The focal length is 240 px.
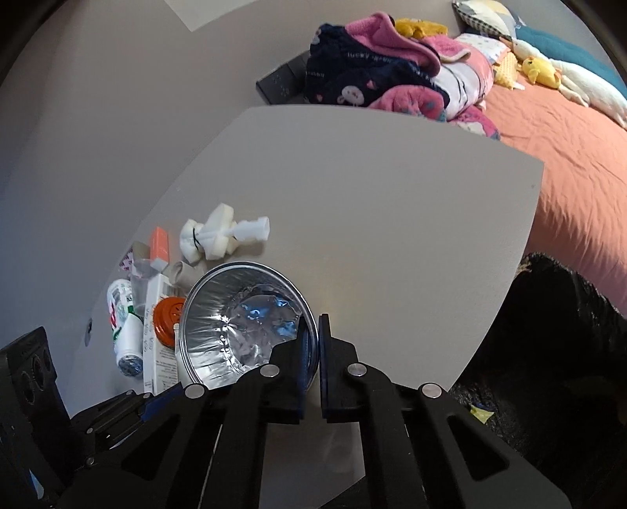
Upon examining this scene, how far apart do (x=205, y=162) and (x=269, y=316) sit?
32.9 centimetres

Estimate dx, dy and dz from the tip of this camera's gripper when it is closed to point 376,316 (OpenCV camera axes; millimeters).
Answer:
(36, -6, 7)

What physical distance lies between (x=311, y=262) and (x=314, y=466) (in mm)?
139

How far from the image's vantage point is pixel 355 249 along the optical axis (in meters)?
0.162

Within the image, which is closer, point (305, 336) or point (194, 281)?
point (305, 336)

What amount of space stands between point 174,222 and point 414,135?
31.9 centimetres

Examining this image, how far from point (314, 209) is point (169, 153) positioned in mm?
347

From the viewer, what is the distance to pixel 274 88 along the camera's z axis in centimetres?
40.6

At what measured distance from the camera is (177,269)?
20.5cm

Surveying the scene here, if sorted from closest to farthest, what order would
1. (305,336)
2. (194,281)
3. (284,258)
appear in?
(305,336), (284,258), (194,281)

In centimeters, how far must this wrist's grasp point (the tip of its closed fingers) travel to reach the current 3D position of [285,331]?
1.9

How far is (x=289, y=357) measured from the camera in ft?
0.289

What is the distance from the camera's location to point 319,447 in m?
0.111

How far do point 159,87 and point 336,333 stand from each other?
46.3 cm

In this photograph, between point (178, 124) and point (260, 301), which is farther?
point (178, 124)

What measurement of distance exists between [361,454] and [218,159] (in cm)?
39.7

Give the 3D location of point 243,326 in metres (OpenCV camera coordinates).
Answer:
(-0.043, 0.038, 0.139)

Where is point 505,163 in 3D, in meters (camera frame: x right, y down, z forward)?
(0.154, -0.081, 0.136)

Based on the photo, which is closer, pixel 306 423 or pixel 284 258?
pixel 306 423

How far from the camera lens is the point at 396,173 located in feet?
0.576

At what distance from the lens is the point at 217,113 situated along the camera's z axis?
370 mm

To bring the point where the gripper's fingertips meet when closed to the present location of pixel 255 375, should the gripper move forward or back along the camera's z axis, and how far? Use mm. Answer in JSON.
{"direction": "back", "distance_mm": 55}

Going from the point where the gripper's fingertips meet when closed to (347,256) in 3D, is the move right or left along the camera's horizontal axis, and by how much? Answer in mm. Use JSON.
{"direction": "right", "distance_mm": 22}

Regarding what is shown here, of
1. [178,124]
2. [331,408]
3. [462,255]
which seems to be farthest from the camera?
[178,124]

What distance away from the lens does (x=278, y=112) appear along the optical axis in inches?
12.78

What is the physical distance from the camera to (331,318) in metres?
0.147

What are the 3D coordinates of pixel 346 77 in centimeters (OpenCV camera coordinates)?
(5.6, -32.6, 32.7)
